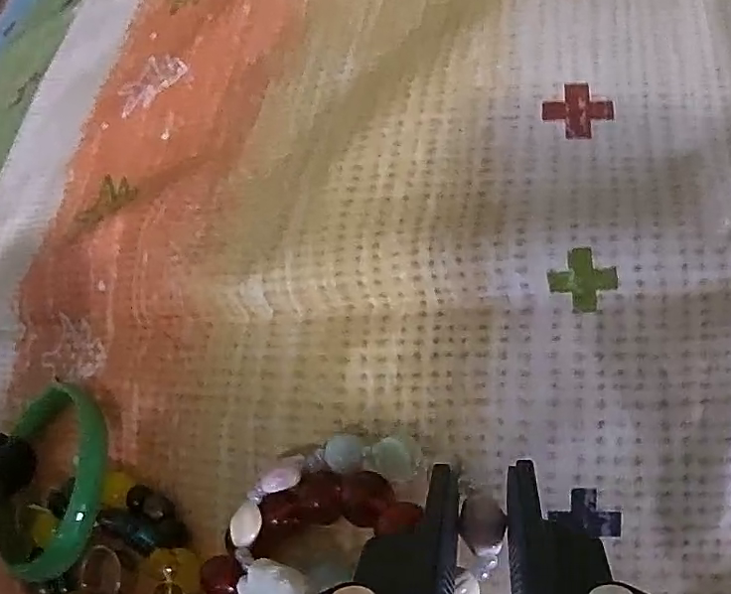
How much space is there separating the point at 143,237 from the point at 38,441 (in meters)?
0.09

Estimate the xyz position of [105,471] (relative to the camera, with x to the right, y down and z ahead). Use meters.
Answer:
(-0.088, 0.054, 0.183)

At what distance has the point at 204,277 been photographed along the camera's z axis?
0.645ft

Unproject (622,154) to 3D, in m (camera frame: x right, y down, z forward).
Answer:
(0.067, -0.039, 0.150)

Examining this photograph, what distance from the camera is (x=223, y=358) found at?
0.18 metres

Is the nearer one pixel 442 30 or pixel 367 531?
pixel 367 531

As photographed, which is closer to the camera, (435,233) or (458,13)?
(435,233)

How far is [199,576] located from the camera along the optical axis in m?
0.15

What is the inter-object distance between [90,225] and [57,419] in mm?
80

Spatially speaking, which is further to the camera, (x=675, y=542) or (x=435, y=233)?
(x=435, y=233)

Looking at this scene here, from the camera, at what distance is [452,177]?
6.64 inches

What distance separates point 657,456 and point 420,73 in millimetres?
140

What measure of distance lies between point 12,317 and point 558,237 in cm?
23.1

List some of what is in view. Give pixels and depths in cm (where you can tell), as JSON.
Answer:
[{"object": "pale stone bead bracelet", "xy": [482, 519]}, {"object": "bangle", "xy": [86, 485]}, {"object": "red beads", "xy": [334, 501], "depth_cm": 14.4}]

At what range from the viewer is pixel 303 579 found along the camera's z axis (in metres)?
0.14

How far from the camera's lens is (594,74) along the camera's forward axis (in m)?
0.17

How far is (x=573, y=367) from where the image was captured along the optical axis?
0.13m

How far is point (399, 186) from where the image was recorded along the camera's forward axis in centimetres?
17.5
